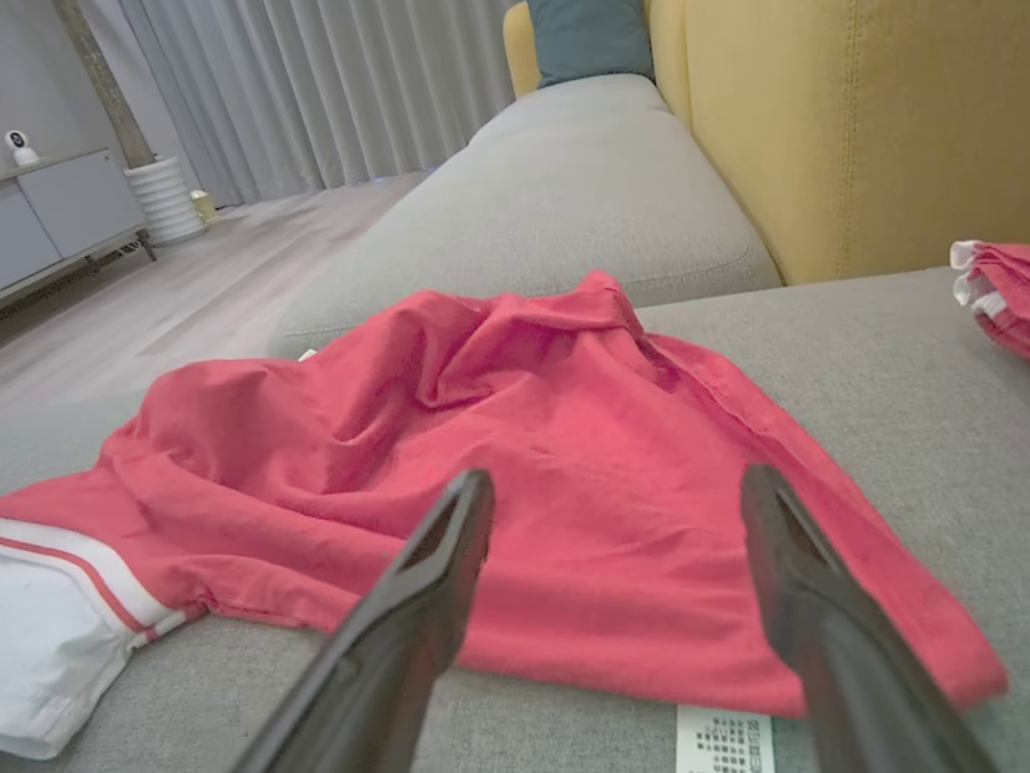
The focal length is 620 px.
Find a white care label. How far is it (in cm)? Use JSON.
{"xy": [721, 738], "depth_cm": 16.8}
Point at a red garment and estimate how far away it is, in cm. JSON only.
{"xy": [250, 501], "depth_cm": 24.7}
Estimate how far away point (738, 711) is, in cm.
17.3
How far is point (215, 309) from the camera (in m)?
1.94
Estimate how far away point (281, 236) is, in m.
2.71
